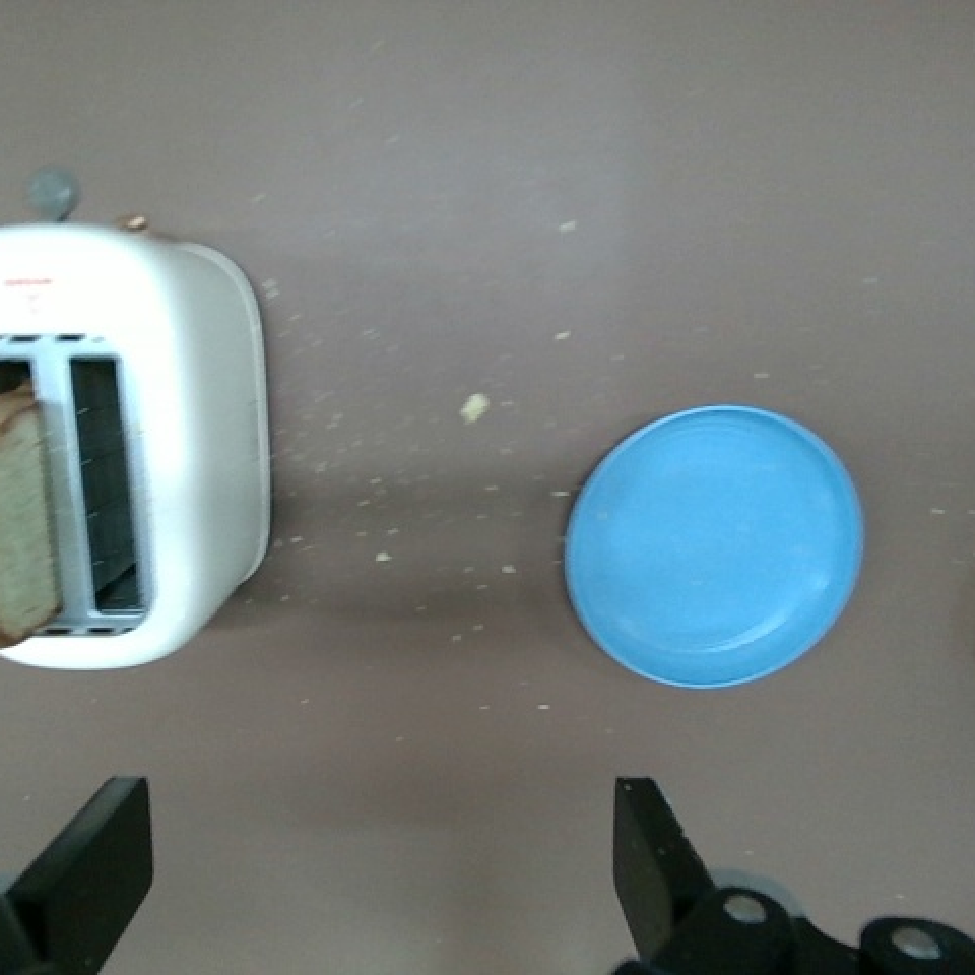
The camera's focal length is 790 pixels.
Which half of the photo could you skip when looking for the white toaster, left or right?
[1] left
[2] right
[2]
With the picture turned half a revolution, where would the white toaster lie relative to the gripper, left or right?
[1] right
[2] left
[1]
